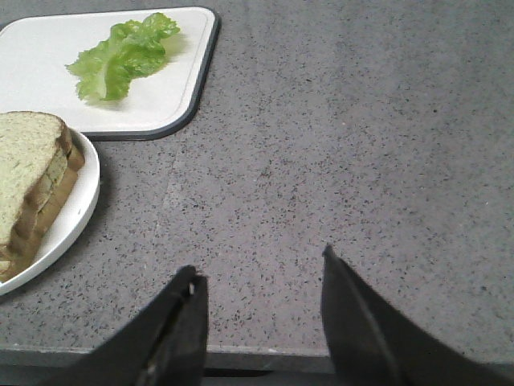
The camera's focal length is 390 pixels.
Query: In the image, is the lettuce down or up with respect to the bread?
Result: up
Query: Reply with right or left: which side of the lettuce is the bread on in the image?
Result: left
